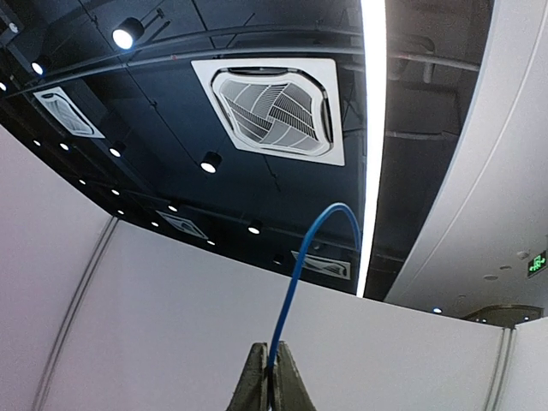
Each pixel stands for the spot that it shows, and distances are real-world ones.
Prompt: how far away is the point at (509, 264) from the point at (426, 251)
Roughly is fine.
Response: 0.5m

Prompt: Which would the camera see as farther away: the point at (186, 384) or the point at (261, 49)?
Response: the point at (261, 49)

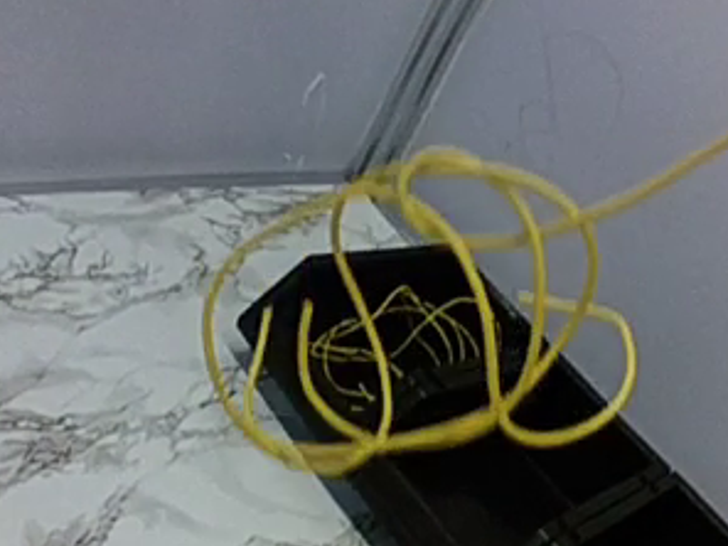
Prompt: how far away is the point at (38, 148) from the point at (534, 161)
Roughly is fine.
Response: 0.4m

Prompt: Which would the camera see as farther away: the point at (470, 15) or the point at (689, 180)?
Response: the point at (470, 15)

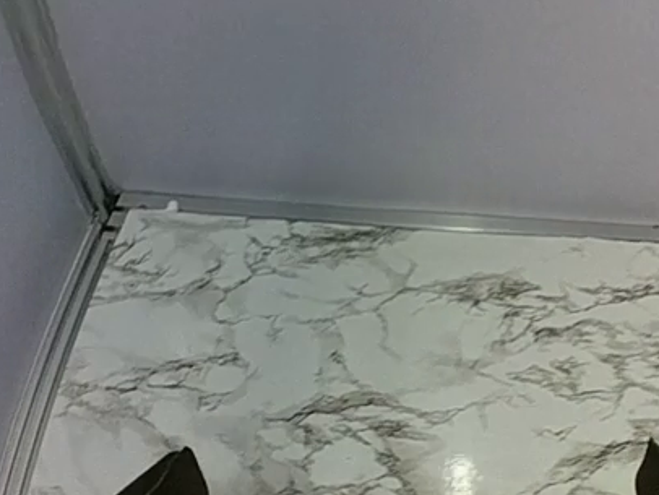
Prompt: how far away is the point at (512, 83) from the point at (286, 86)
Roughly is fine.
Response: 0.2m

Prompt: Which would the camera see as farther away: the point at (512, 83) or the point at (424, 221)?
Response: the point at (424, 221)

